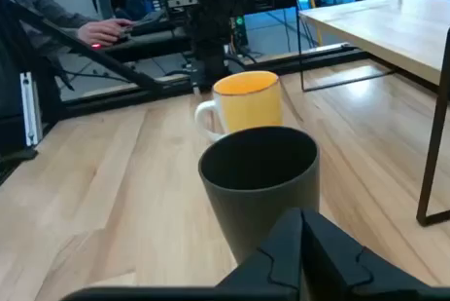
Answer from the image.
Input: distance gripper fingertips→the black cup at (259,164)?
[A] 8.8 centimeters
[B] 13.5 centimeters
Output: [B]
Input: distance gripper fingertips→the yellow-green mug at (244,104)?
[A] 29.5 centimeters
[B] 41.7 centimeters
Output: [A]
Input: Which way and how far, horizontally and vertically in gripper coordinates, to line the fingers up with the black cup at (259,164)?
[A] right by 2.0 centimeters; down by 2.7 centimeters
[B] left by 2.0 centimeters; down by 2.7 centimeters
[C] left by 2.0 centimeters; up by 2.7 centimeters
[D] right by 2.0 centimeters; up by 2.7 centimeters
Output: [B]
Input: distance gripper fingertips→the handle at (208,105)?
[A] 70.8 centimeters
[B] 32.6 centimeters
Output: [B]
